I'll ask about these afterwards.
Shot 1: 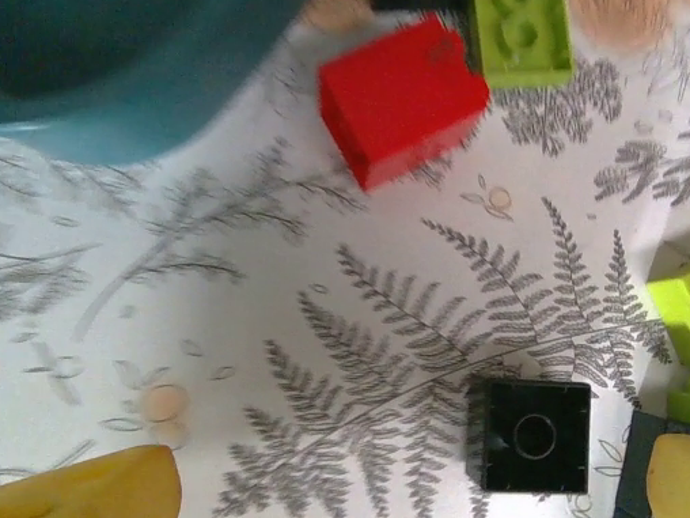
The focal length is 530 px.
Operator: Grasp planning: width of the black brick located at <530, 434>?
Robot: The black brick located at <530, 434> measures 3.2 centimeters across.
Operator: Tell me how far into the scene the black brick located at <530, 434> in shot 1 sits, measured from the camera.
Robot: The scene depth at the black brick located at <530, 434> in shot 1 is 15.3 centimeters.
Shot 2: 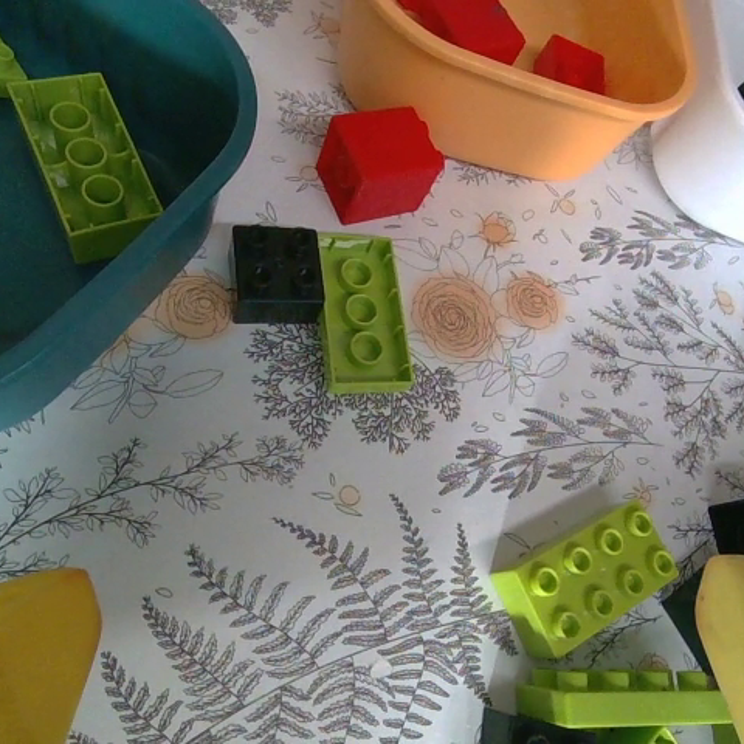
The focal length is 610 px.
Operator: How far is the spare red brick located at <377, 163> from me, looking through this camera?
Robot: Relative to the camera, the spare red brick located at <377, 163> sits at a depth of 23.7 centimeters.
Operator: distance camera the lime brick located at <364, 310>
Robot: In camera coordinates, the lime brick located at <364, 310> has a depth of 23.8 centimeters.
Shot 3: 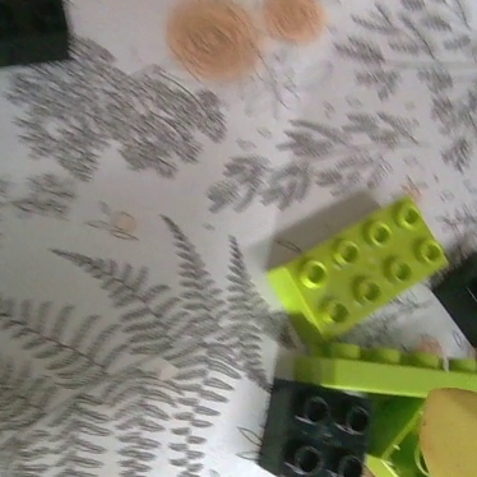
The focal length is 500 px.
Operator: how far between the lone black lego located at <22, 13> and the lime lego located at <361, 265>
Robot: Measured point to point, the lone black lego located at <22, 13> and the lime lego located at <361, 265> are 15.5 centimeters apart.
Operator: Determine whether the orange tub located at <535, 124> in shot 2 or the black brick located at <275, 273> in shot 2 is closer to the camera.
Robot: Of the black brick located at <275, 273> in shot 2 and the orange tub located at <535, 124> in shot 2, the one nearer the lens is the black brick.
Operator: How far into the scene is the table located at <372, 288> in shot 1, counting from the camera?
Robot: The distance between the lens and the table located at <372, 288> in shot 1 is 17.2 centimeters.
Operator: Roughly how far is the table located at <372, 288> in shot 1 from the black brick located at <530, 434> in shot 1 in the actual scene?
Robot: The distance of the table located at <372, 288> in shot 1 from the black brick located at <530, 434> in shot 1 is about 6.5 centimeters.
